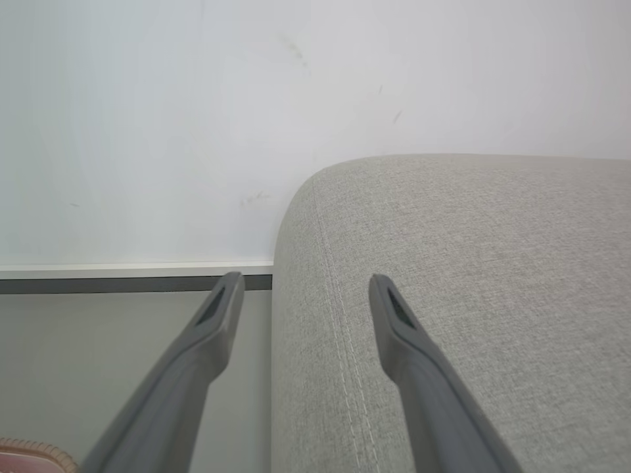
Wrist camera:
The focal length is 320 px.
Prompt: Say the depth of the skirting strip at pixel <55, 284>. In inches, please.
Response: Roughly 22.4 inches from the viewpoint.

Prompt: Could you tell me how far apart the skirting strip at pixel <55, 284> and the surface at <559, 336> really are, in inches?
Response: Looks like 28.5 inches.

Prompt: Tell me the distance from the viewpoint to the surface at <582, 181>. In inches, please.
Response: It's roughly 10.8 inches from the lens.

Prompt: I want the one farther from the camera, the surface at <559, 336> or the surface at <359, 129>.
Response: The surface at <359, 129>, by depth.

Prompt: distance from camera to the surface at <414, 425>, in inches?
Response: It's about 2.8 inches away.

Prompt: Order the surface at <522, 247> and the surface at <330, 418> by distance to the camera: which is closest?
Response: Pretty sure it's the surface at <330, 418>.

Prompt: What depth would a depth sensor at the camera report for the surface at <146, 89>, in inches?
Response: Approximately 15.9 inches.

